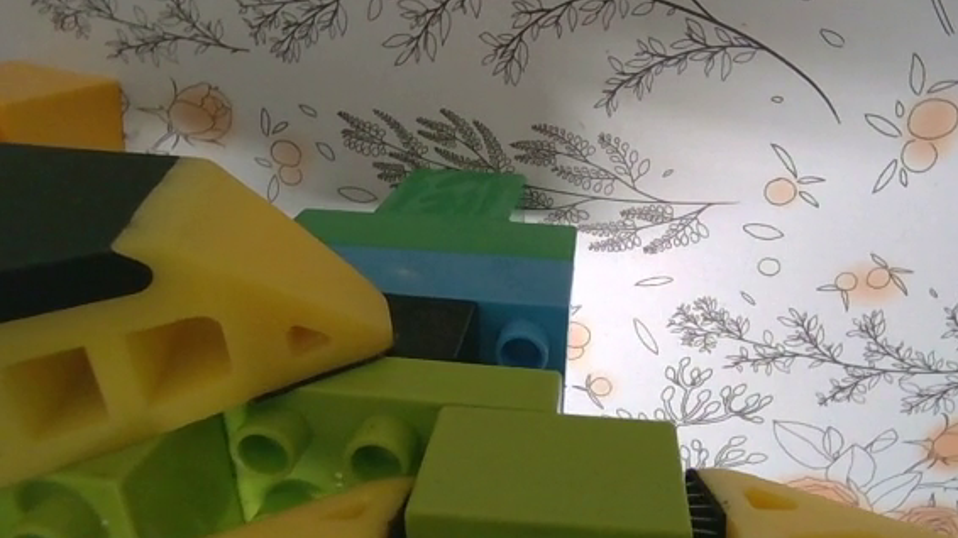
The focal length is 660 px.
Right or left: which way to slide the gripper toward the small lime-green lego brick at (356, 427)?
left

